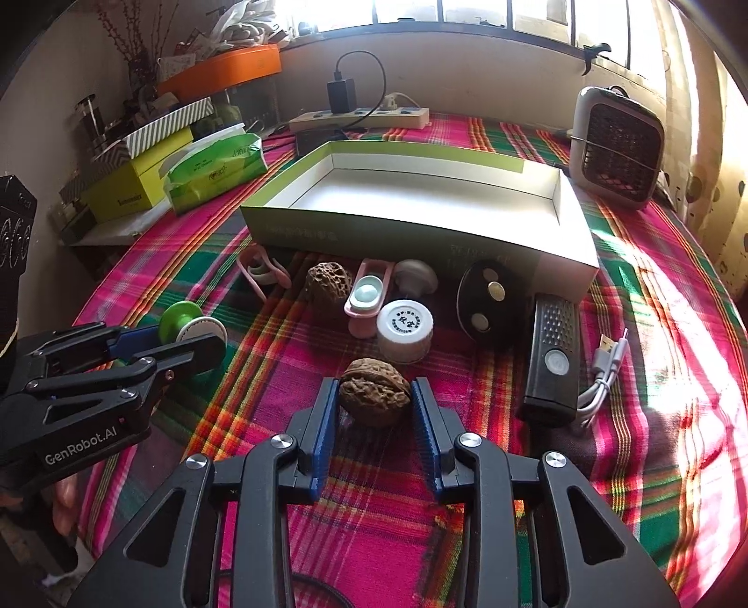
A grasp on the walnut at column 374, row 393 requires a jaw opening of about 29 mm.
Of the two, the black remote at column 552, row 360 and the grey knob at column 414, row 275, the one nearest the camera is the black remote.
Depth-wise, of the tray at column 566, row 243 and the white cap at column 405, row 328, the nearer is the white cap.
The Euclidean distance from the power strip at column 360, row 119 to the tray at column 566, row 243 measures 397 mm.
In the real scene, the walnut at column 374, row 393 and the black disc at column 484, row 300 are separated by 70 mm, point to point.
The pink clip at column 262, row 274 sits 173 mm from the camera.
